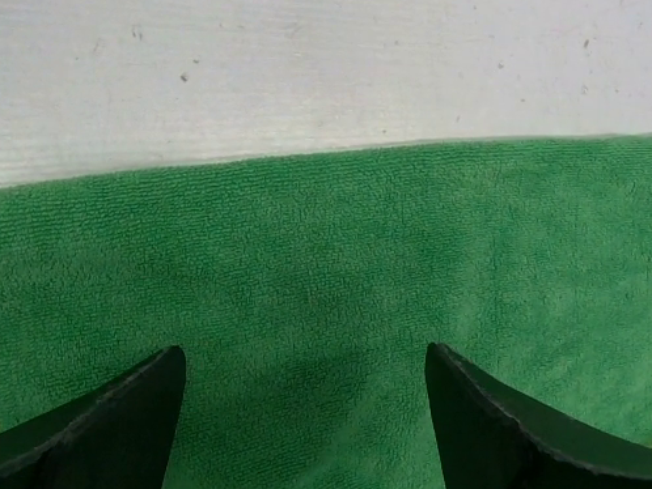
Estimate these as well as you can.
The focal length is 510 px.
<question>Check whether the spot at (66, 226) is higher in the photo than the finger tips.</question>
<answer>yes</answer>
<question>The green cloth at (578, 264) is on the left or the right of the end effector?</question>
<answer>right</answer>
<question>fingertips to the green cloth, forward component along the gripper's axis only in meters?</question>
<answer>approx. 0.056 metres</answer>
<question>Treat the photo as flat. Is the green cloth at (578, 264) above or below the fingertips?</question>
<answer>above</answer>
